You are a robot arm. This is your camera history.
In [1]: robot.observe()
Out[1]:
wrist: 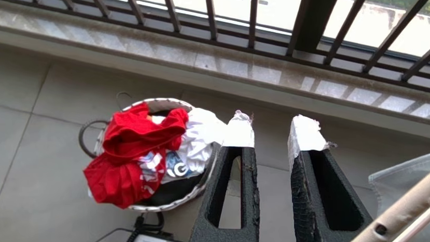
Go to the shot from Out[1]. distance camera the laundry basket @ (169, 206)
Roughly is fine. 101 cm
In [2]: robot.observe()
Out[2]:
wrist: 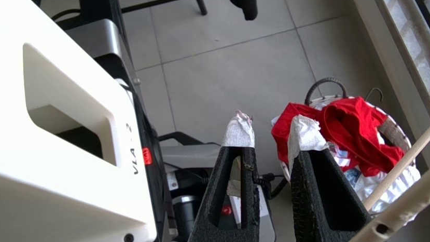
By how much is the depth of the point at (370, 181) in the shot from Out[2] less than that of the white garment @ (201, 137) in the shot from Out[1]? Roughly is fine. 16 cm
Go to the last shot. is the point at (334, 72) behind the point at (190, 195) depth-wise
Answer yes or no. Yes
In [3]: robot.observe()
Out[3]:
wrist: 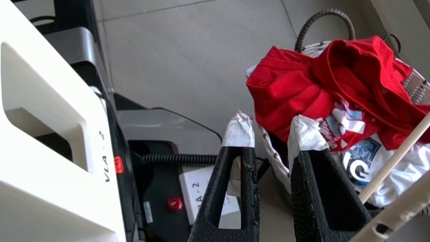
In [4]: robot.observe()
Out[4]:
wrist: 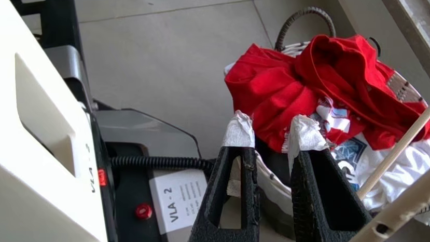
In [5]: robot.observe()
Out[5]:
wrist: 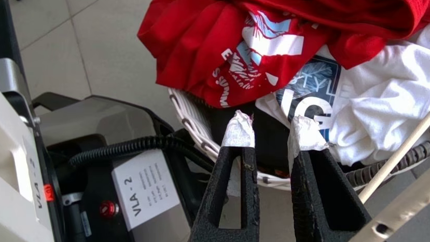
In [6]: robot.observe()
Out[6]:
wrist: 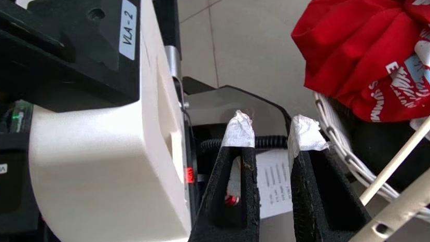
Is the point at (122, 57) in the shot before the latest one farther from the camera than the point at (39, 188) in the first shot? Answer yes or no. No
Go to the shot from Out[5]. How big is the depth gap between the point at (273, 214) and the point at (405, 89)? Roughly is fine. 37 cm
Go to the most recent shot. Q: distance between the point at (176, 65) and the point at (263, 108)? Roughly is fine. 17 cm
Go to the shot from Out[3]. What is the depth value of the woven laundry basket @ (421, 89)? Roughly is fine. 65 cm
